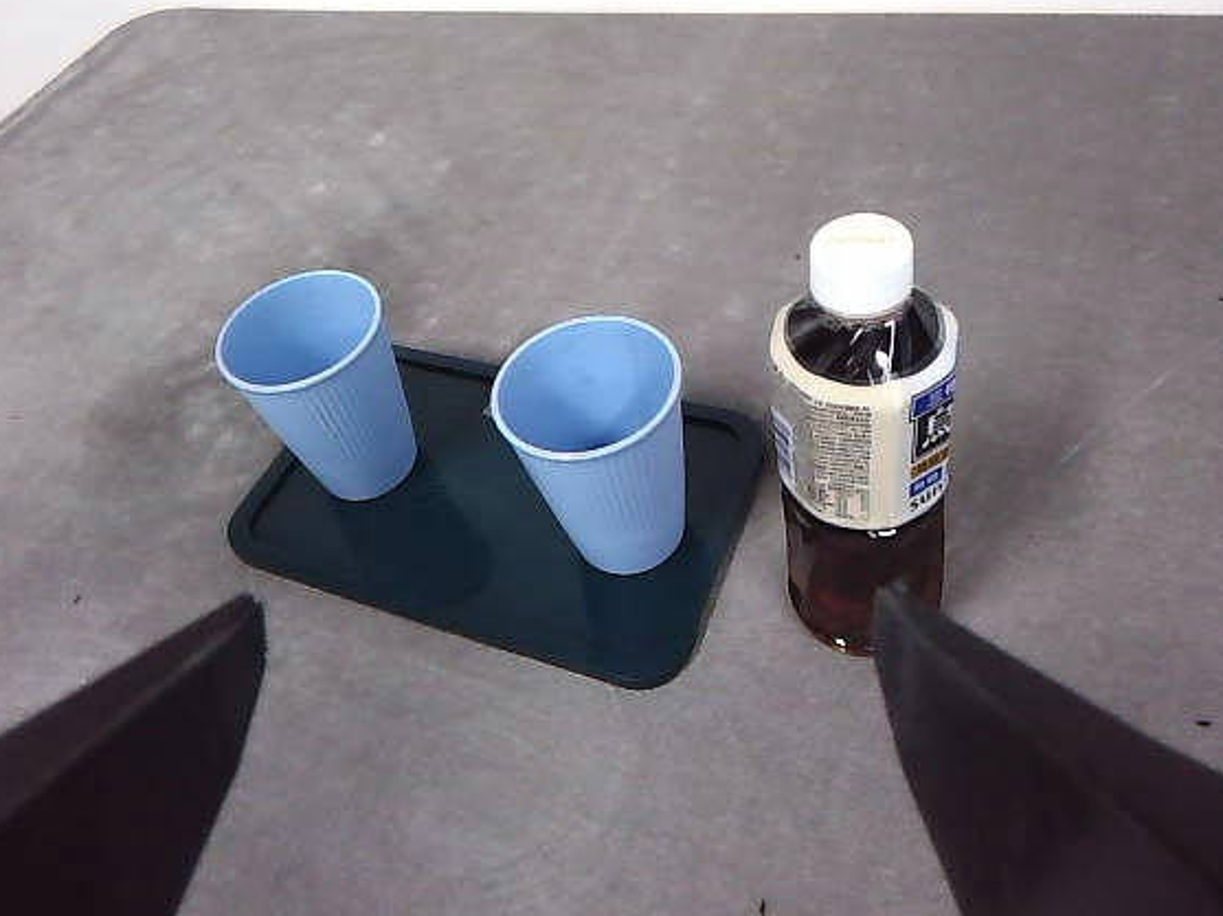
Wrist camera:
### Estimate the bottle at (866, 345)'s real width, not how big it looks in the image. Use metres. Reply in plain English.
Close to 0.057 m.

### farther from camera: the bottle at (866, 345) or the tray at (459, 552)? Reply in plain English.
Farther: the tray

